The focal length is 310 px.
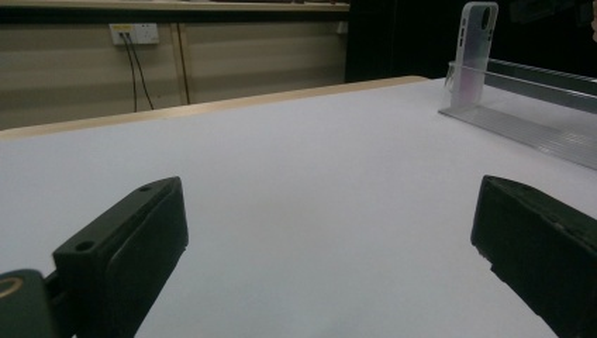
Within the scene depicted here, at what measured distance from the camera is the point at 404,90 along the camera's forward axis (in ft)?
1.81

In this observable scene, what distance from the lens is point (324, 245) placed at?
0.21 metres

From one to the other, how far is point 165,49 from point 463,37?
1.28 meters

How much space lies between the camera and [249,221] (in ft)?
0.77

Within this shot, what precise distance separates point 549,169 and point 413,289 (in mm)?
254

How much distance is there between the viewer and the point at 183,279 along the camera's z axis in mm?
185

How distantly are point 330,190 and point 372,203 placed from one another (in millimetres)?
38

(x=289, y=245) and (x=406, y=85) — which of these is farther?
(x=406, y=85)

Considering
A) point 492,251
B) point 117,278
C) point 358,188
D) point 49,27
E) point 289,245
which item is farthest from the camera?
point 49,27

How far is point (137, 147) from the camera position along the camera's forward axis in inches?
12.73

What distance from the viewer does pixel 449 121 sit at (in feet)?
1.42

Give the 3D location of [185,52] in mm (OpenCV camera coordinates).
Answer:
(-522, -534, 1394)

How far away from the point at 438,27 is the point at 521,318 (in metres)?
1.23

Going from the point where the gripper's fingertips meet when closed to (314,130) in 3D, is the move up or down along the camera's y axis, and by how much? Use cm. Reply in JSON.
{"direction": "up", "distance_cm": 5.7}

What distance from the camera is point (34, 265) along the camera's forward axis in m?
0.19

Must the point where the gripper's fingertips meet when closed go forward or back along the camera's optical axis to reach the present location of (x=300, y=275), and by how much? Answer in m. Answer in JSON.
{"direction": "forward", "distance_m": 0.080}

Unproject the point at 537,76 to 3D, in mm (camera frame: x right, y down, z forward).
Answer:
(327, -127, 416)

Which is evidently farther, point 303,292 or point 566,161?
point 566,161

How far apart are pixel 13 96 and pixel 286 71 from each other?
1.20 meters

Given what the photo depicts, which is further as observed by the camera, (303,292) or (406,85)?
(406,85)

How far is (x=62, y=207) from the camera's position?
0.771 ft

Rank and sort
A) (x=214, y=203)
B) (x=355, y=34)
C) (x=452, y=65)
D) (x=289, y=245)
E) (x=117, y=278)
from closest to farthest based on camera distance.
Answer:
1. (x=117, y=278)
2. (x=289, y=245)
3. (x=214, y=203)
4. (x=452, y=65)
5. (x=355, y=34)

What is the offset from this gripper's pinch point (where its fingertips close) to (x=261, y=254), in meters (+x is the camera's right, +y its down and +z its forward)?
(-0.035, 0.050, 0.092)

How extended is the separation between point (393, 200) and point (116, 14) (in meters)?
1.31

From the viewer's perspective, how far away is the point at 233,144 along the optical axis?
0.34m

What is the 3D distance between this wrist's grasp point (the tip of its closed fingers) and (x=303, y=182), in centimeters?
16.9

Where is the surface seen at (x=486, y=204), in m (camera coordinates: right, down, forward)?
(0.053, 0.010, 0.085)
